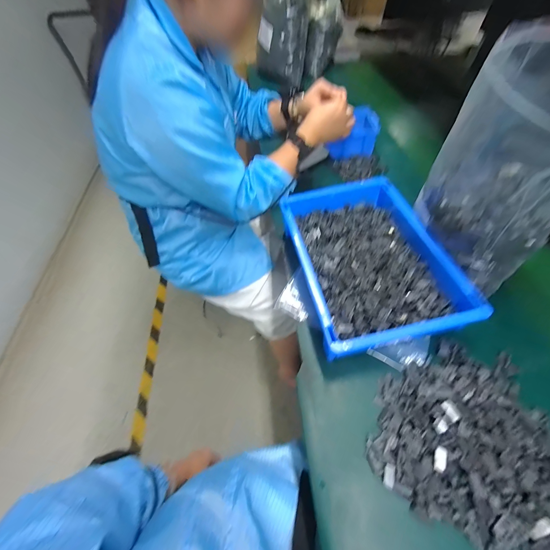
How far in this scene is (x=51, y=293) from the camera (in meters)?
1.500

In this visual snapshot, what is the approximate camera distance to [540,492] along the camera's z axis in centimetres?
27.3

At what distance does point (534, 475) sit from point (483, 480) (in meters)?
0.049

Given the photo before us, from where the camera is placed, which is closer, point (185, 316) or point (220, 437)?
point (220, 437)

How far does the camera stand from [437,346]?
1.261 ft

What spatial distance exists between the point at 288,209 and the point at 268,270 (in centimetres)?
27.0

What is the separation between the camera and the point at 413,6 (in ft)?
3.890

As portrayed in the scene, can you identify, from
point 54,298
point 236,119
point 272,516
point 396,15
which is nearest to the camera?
point 272,516

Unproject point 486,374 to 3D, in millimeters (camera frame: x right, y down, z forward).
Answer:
(270, 127, 346)

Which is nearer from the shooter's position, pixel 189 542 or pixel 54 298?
pixel 189 542

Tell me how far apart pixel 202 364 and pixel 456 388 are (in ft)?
3.312

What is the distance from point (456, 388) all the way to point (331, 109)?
1.854 ft

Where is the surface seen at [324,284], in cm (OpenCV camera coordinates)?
(7.8, 1.6, 42.9)

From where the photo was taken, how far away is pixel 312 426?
343 mm

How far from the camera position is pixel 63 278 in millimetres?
1556

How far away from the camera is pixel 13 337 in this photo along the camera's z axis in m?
1.304

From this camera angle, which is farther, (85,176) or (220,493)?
(85,176)

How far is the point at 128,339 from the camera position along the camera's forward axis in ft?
4.633

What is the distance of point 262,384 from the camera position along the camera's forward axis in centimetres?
108.7

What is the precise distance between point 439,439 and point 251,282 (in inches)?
20.67

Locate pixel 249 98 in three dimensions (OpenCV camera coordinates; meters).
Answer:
(-0.072, -0.493, 0.761)

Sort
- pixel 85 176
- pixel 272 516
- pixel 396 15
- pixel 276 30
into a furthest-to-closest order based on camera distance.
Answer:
pixel 85 176 > pixel 396 15 > pixel 276 30 > pixel 272 516

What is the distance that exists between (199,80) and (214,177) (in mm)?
159
